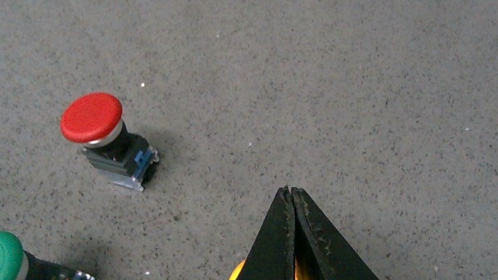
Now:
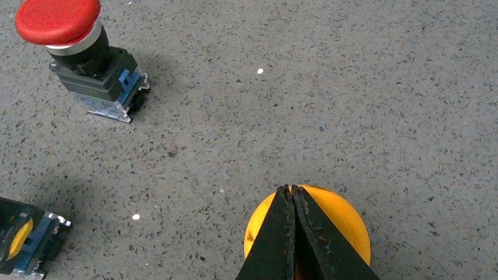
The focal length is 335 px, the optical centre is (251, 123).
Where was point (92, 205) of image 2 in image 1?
[112, 263]
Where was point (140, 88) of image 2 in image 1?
[151, 162]
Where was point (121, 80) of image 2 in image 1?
[136, 159]
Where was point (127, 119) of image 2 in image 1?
[141, 188]
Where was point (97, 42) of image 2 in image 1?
[119, 135]
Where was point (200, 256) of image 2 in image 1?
out of view
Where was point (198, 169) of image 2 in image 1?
[197, 231]
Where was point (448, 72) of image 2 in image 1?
[406, 142]
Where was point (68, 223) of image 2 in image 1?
[92, 279]
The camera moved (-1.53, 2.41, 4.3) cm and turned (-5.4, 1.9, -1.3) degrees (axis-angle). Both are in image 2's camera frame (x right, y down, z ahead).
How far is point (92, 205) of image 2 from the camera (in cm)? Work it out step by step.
In image 1: (112, 263)
Lens distortion: small
Corrected for the turn = (112, 263) rotated by (5.4, -1.9, 1.3) degrees = (101, 226)
Parallax in y = 226 - 205 = 21 px
Pixels from centre = 226 - 123 = 103 px
Depth = (focal length × move down - pixels from centre × move ahead) / parallax = (335 × 2.41 - 103 × 4.3) / 21 = (807.35 - 442.9) / 21 = 364.45 / 21 = 17.4 cm
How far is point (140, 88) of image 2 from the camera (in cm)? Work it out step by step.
In image 1: (151, 162)
Lens distortion: small
Corrected for the turn = (151, 162) rotated by (5.4, -1.9, 1.3) degrees = (139, 128)
Parallax in y = 128 - 88 = 40 px
Pixels from centre = 128 - 123 = 5 px
Depth = (focal length × move down - pixels from centre × move ahead) / parallax = (335 × 2.41 - 5 × 4.3) / 40 = (807.35 - 21.5) / 40 = 785.85 / 40 = 19.6 cm
